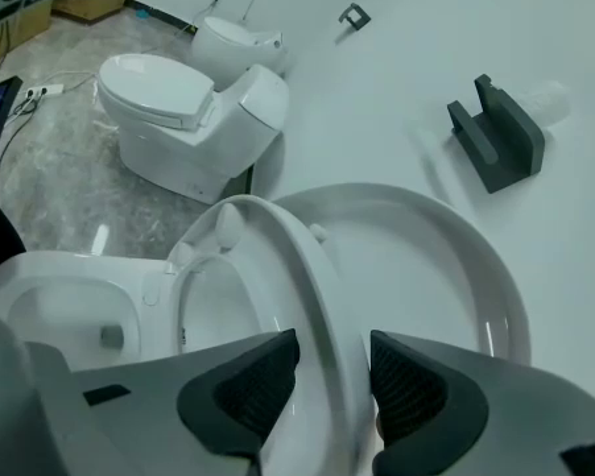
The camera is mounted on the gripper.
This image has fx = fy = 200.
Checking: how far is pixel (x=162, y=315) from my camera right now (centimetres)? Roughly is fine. 36 cm.
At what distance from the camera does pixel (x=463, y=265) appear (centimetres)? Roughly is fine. 12 cm.
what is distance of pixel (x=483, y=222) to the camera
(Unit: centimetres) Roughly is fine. 22 cm.
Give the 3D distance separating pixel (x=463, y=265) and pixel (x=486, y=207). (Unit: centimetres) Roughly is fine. 21 cm.
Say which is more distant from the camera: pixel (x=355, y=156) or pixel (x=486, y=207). Pixel (x=355, y=156).
